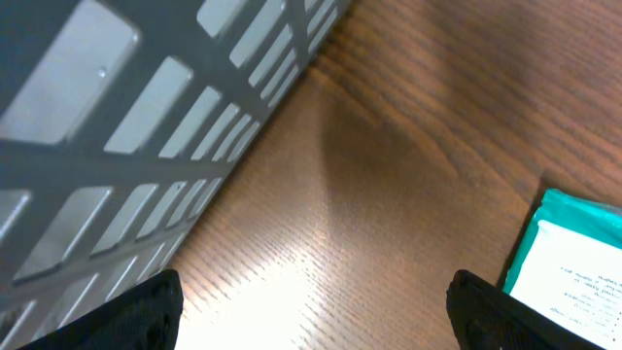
Seen from the wrist camera, the grey basket near (102, 112) sits off the gripper axis vertically, at 52 mm up.
Along the tool axis, the grey basket near (102, 112) sits beyond the tool tip by 7 mm.
To line up with the grey basket near (102, 112), the gripper must shift left.
